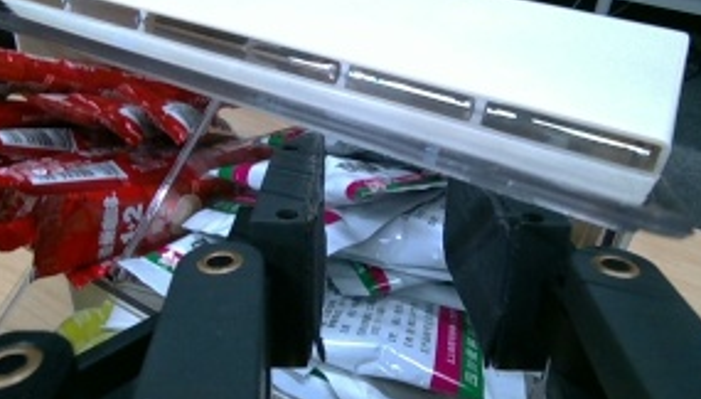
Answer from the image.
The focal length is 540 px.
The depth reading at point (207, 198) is 0.19 metres.
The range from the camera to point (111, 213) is 0.17 metres.
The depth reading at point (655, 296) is 0.07 metres.
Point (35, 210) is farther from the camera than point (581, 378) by 0.09 metres.
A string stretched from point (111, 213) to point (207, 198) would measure 0.03 metres.
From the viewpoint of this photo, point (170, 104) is 0.18 metres away.
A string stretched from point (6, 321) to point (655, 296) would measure 0.32 metres.
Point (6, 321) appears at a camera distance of 0.29 metres.
